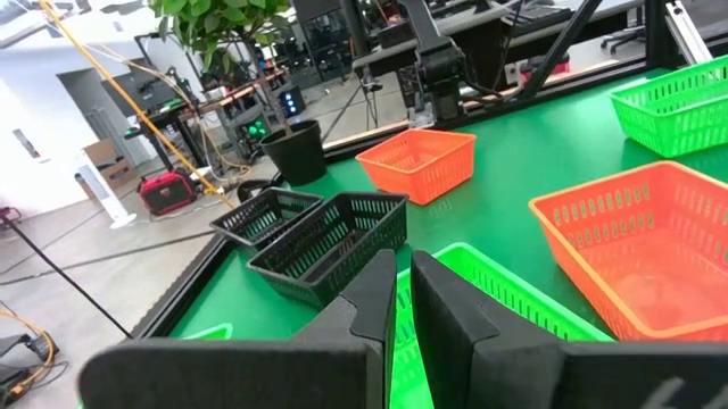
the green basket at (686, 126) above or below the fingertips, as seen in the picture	above
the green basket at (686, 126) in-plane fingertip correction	right: 12.5in, up: 0.3in
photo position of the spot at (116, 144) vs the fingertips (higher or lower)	higher
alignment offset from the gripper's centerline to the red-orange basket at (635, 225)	right: 8.6in, down: 2.6in
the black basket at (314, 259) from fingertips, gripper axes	left: 3.0in, down: 6.2in, forward: 12.1in
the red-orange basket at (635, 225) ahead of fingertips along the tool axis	7.7in
